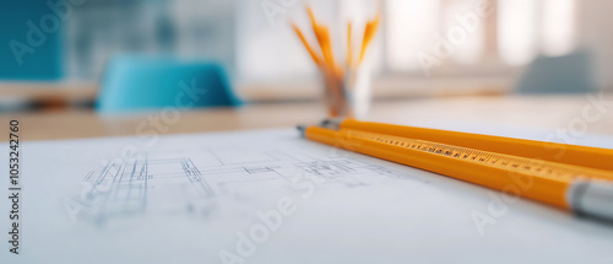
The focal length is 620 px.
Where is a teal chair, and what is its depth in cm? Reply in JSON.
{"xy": [162, 85], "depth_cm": 171.1}
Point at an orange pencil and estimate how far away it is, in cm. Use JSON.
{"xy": [307, 44], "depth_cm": 108.2}
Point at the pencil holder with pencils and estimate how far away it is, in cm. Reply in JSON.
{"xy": [346, 77], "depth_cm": 112.6}
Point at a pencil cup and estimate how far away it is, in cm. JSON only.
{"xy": [347, 92], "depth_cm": 112.8}
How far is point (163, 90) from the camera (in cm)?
171.2
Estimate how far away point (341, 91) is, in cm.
112.8
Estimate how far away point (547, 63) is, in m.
2.33
